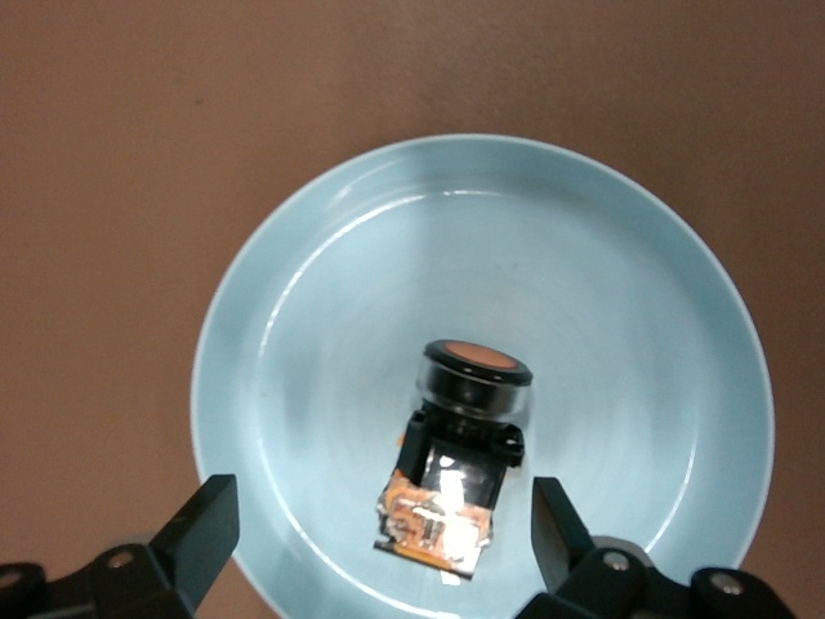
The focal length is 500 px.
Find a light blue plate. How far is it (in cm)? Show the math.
Position in the image: (513, 245)
Edge pixels: (194, 377), (767, 377)
Size in the image = 767 − 194 = 573 px
Actual size ≈ 18.2 cm
Distance from the camera = focal length × actual size / size in the image = 500 × 18.2 / 573 = 15.9 cm
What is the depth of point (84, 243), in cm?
19.8
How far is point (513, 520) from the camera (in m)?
0.173
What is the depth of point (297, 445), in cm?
18.3
